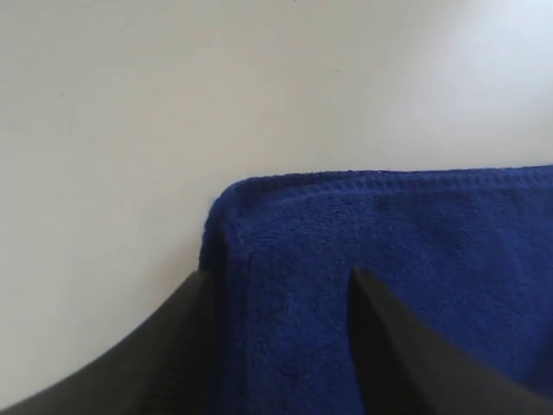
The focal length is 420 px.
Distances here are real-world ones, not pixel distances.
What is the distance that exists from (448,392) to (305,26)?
0.18 metres

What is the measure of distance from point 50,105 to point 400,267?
5.92 inches

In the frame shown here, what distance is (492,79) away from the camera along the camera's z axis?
20.6cm

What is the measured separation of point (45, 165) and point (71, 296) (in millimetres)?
51

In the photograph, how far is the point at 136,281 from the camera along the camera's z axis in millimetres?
152

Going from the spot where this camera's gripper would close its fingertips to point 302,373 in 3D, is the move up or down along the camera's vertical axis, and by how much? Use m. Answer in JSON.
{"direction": "down", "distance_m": 0.028}

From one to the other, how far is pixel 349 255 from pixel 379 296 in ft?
0.17

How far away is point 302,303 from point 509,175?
0.343 ft

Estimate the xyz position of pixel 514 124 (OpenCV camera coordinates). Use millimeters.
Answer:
(111, -29, 198)

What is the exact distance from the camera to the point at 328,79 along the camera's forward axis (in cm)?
19.5

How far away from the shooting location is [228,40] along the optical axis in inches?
7.75

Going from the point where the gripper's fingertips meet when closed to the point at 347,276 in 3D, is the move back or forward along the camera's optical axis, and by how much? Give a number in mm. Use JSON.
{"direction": "forward", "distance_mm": 31}

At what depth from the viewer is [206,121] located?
0.18m

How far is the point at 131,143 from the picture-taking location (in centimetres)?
17.2

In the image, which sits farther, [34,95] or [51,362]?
[34,95]

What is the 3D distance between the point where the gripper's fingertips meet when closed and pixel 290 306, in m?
0.02

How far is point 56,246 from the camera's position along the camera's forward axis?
0.499 feet

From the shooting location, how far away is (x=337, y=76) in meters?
0.20

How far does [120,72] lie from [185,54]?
29 millimetres

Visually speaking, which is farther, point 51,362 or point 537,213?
point 537,213

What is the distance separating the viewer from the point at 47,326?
14.3 centimetres

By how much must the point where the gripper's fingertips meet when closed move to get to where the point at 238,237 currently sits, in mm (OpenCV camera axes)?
(-13, -16, 19)

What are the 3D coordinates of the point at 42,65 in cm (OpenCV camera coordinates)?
(-9.7, -5.1, 17.9)

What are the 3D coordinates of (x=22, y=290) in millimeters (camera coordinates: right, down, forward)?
(-86, 34, 145)

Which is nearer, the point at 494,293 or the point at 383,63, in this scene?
the point at 494,293
